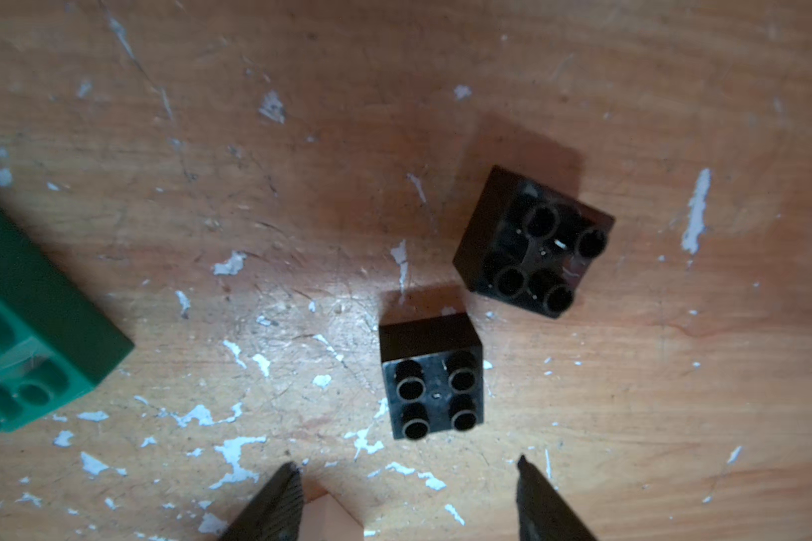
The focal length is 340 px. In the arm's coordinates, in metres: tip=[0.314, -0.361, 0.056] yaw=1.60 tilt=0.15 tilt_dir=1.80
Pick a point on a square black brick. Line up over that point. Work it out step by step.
Square black brick: at (433, 359)
Going straight down, the gripper lands at: (397, 431)
Error right in the picture: about 0.012 m
Error up in the picture: about 0.025 m
Picture right, in the arm's axes = (cos(yaw), sin(yaw)) = (cos(1.60), sin(1.60)) = (-0.029, 1.000)
Picture up, in the arm's axes = (-sin(yaw), cos(yaw)) = (-1.000, -0.029)
Move = error right * picture right + error up * picture up = 0.012 * (-0.029, 1.000) + 0.025 * (-1.000, -0.029) = (-0.025, 0.011) m
Goal = tip + move = (0.314, -0.361) + (-0.025, 0.011) = (0.289, -0.350) m
Length of the move = sqrt((-0.025)^2 + 0.011^2) = 0.027 m
Lined up before the move (within 0.02 m)? 0.027 >= 0.02, so no
